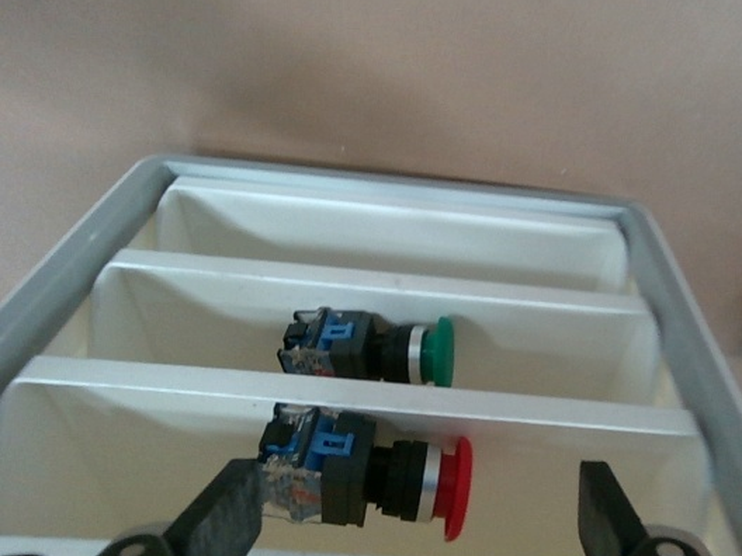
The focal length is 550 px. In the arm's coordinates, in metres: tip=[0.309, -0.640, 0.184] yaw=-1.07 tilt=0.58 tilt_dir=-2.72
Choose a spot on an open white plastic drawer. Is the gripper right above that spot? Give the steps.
Open white plastic drawer: at (422, 245)
Where the gripper would land: (449, 200)
Error right in the picture: about -0.016 m
Error up in the picture: about -0.025 m
Picture right, in the arm's axes = (cos(yaw), sin(yaw)) = (cos(-1.07), sin(-1.07)) = (0.480, -0.877)
Picture up, in the arm's axes = (-sin(yaw), cos(yaw)) = (0.877, 0.480)
Move = error right * picture right + error up * picture up = -0.016 * (0.480, -0.877) + (-0.025) * (0.877, 0.480) = (-0.030, 0.002) m
Goal = tip + move = (0.309, -0.640) + (-0.030, 0.002) = (0.279, -0.638) m
Length of the move = sqrt((-0.030)^2 + 0.002^2) = 0.030 m
Lined up (within 0.02 m)? 0.030 >= 0.02, so no
